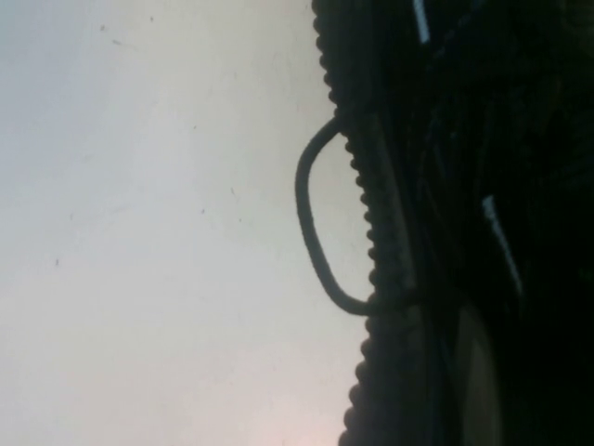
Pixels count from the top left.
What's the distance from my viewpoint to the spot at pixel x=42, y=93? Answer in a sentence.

The estimated depth of the spot at pixel x=42, y=93 from the camera is 329 mm.

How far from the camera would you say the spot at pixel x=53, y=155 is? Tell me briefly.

The depth of the spot at pixel x=53, y=155 is 328 mm.

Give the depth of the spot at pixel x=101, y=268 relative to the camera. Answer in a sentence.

The camera sees the spot at pixel x=101, y=268 at a depth of 333 mm.

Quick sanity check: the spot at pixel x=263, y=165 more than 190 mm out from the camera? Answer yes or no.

yes

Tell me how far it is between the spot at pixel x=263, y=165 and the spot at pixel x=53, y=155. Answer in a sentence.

distance from the spot at pixel x=263, y=165 to the spot at pixel x=53, y=155 is roughly 131 mm

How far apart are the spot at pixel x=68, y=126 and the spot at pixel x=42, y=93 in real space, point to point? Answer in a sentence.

The distance separating the spot at pixel x=68, y=126 and the spot at pixel x=42, y=93 is roughly 23 mm.

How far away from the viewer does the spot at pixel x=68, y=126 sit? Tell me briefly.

The depth of the spot at pixel x=68, y=126 is 333 mm.

